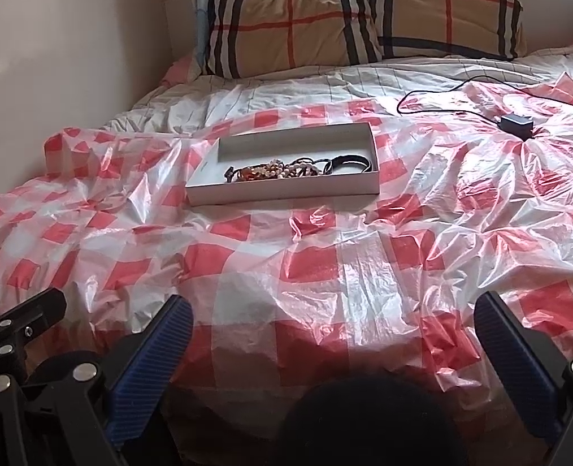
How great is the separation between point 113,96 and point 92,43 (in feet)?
0.700

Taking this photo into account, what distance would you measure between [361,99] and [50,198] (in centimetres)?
73.9

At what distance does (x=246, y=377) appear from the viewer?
0.267 meters

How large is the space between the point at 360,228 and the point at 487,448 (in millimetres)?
281

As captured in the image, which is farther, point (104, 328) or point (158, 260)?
point (158, 260)

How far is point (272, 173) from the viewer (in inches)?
20.80

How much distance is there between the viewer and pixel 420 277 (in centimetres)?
29.7

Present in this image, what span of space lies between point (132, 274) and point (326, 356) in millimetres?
250

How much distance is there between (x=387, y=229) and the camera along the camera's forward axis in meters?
0.396

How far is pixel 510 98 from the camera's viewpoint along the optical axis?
0.657 metres

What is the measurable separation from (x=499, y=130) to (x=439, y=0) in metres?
0.715

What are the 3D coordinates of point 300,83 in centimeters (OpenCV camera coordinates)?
(3.7, -46.4, 101.7)

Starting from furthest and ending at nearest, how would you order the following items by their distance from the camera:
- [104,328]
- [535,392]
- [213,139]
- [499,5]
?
[499,5] > [213,139] > [104,328] > [535,392]

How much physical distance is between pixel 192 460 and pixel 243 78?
46.15 inches

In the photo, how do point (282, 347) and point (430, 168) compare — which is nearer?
point (282, 347)

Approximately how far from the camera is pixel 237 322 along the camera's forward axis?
0.937 ft

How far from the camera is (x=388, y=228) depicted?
1.301 ft

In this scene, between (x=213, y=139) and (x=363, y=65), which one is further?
(x=363, y=65)

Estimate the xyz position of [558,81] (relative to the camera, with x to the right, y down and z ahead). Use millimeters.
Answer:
(691, -381, 628)

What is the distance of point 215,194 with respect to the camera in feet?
1.662

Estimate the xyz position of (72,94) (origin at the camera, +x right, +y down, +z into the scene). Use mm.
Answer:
(-694, -407, 884)

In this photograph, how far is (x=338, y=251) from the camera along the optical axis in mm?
349

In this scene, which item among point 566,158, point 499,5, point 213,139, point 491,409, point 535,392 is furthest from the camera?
point 499,5
